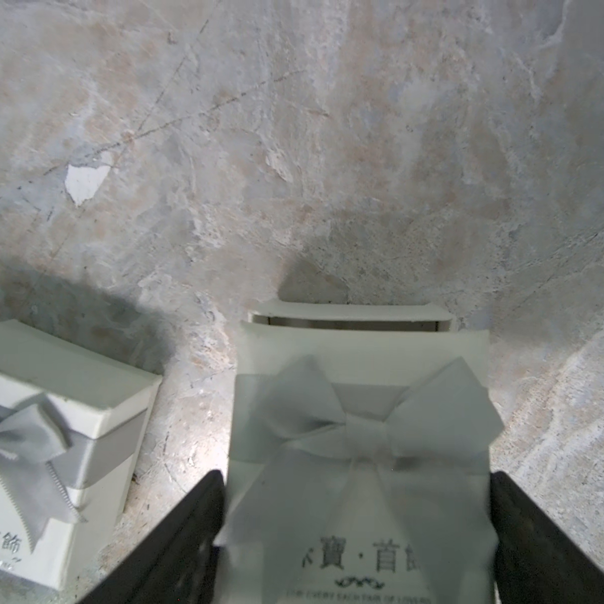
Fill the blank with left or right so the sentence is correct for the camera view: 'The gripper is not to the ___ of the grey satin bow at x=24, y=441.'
Left
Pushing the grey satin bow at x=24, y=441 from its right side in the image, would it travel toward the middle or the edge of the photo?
The edge
